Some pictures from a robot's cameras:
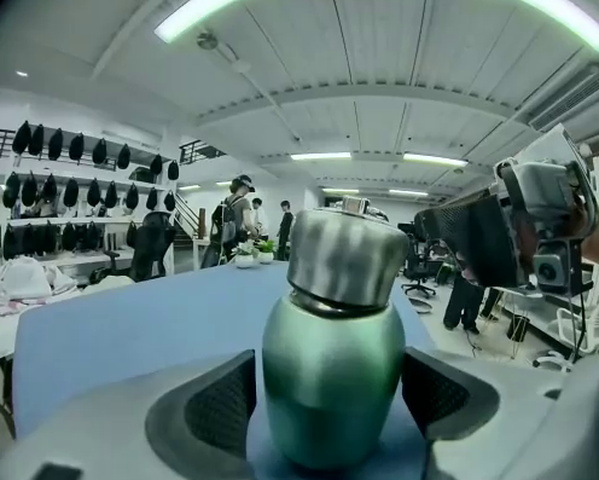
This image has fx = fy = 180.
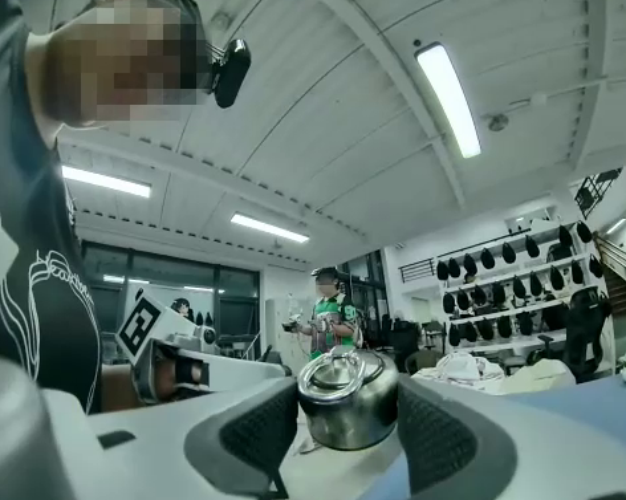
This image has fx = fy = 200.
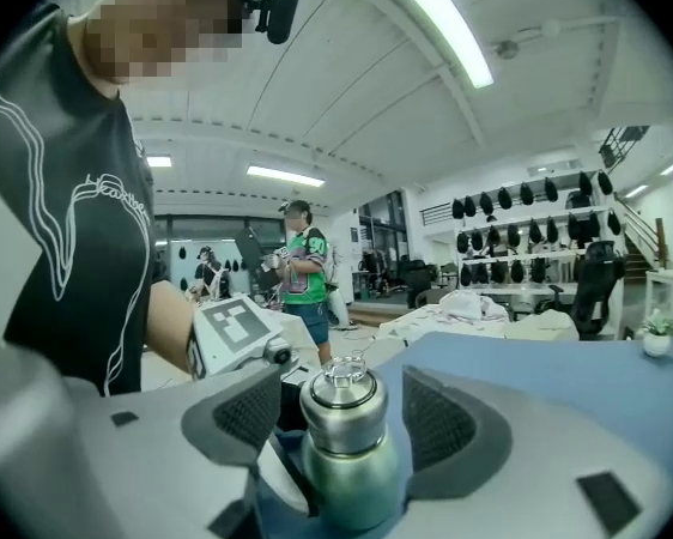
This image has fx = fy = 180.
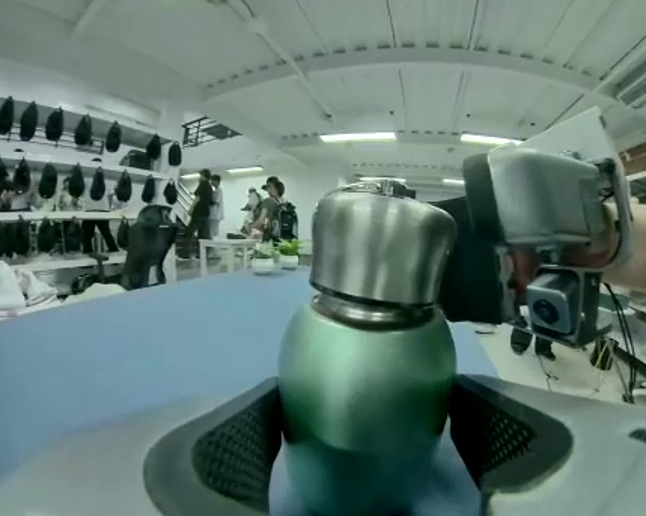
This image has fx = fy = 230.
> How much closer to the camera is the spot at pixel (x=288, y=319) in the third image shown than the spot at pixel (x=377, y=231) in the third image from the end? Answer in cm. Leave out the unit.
267
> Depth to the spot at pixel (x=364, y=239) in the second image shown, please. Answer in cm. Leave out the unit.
396
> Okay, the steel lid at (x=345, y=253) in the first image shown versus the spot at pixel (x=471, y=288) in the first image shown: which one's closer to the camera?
steel lid at (x=345, y=253) in the first image shown
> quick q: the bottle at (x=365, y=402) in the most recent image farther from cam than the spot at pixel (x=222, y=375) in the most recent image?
nope
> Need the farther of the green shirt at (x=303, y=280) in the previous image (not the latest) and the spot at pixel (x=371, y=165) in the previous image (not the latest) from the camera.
spot at pixel (x=371, y=165) in the previous image (not the latest)
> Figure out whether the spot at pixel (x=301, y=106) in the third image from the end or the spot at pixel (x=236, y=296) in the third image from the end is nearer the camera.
spot at pixel (x=301, y=106) in the third image from the end
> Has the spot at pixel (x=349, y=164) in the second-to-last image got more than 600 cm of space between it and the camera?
nope
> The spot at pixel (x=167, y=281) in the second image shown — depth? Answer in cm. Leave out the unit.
337
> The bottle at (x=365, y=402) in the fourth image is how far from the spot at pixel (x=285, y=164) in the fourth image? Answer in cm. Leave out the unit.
598
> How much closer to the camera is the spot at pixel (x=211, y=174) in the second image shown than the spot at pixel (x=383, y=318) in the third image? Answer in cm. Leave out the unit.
91
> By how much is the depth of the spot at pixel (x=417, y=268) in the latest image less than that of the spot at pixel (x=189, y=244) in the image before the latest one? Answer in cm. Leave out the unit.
304
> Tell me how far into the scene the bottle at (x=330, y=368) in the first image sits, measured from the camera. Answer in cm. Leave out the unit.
7
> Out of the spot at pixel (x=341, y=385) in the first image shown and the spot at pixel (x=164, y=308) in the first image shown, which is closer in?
spot at pixel (x=341, y=385) in the first image shown
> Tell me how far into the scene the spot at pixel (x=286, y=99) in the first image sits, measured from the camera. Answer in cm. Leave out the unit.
225
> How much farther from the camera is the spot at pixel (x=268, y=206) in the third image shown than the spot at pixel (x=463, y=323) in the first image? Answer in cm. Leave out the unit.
241
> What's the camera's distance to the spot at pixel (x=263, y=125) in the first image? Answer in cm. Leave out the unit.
319
